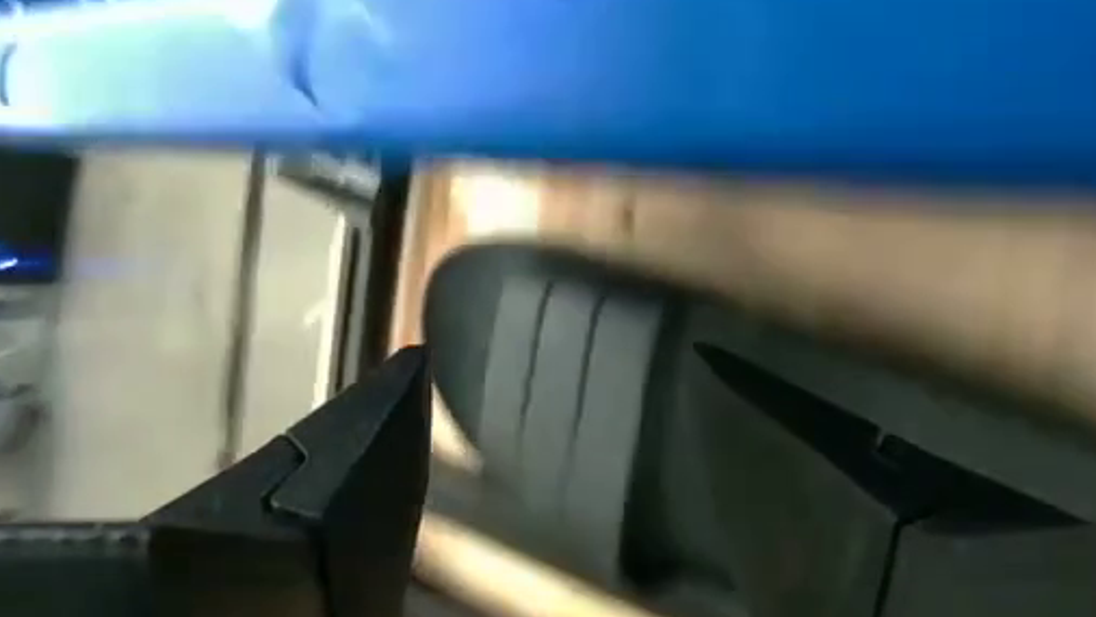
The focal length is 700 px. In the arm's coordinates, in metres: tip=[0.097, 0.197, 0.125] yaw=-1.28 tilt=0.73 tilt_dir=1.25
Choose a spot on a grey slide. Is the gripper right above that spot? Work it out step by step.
Grey slide: pixel (555, 403)
Where the gripper would land: (785, 337)
Gap right in the image ~ -0.064 m
Gap up in the image ~ -0.022 m
Image right, in the arm's axes = (cos(yaw), sin(yaw)) = (cos(-1.28), sin(-1.28)) = (0.287, -0.958)
Image up, in the arm's axes = (-sin(yaw), cos(yaw)) = (0.958, 0.287)
Move = gap right * image right + gap up * image up = -0.064 * (0.287, -0.958) + (-0.022) * (0.958, 0.287) = (-0.039, 0.055) m
Goal = tip + move = (0.097, 0.197) + (-0.039, 0.055) = (0.058, 0.252) m
Length of the move = sqrt((-0.039)**2 + 0.055**2) = 0.067 m
Lined up (within 0.02 m)? 0.067 >= 0.02, so no
